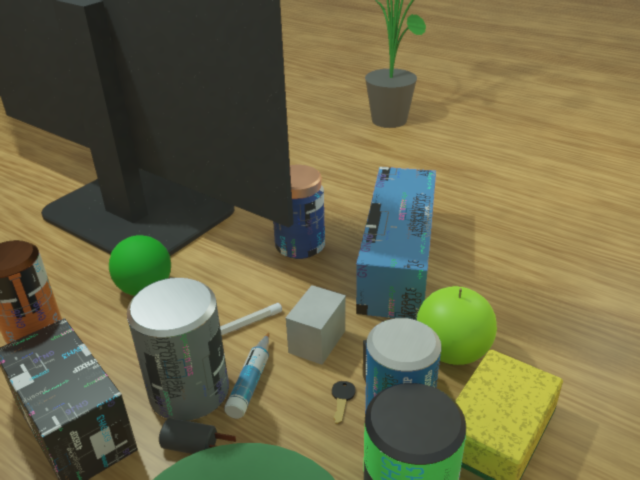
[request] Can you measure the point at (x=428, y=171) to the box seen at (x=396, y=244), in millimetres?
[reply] roughly 163 mm
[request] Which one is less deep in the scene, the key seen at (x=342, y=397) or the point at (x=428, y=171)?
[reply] the key seen at (x=342, y=397)
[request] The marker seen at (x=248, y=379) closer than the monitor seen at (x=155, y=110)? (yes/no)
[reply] yes
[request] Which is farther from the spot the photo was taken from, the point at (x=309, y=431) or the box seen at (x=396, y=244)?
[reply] the box seen at (x=396, y=244)
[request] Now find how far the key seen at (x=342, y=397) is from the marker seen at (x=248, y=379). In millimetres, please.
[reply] roughly 87 mm
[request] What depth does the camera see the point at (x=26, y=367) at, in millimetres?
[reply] roughly 536 mm
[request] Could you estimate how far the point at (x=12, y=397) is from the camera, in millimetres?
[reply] roughly 603 mm
